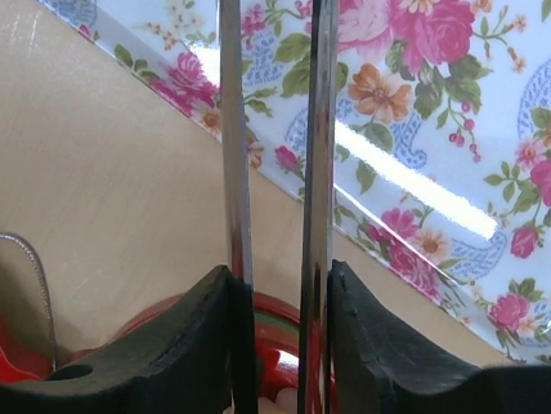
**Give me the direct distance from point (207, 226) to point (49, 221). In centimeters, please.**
Straight line: 5.8 cm.

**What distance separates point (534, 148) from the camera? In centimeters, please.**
Approximately 20.1 cm.

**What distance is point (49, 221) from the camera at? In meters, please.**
That's 0.193 m.

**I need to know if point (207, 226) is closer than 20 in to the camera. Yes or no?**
yes

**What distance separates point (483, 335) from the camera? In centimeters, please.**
Roughly 19.9 cm.

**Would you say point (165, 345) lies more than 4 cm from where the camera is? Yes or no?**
yes

